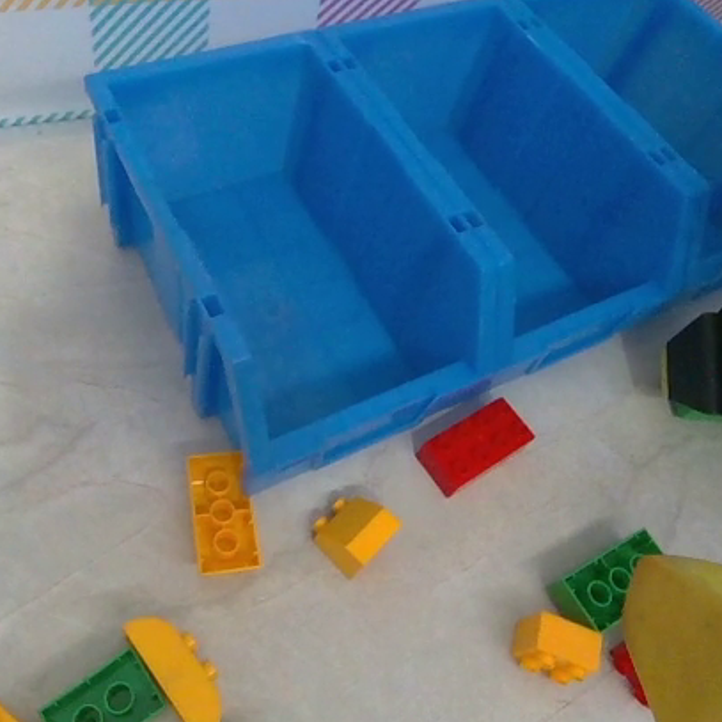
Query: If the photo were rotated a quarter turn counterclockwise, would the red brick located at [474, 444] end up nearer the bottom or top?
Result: top
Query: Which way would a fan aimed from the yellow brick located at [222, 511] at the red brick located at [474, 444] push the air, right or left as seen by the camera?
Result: right
